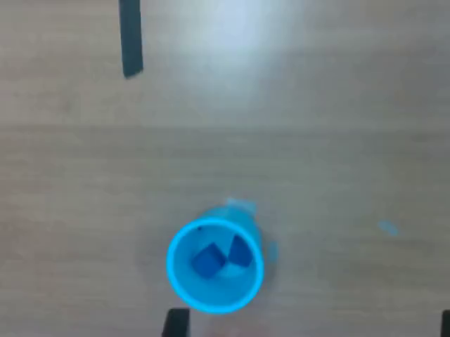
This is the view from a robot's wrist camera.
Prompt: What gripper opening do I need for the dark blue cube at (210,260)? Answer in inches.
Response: 1.4

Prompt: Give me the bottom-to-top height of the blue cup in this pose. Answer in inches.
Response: 2.9

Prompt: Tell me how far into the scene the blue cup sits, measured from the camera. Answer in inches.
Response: 18.9

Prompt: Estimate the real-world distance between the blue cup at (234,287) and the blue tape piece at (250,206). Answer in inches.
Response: 3.6

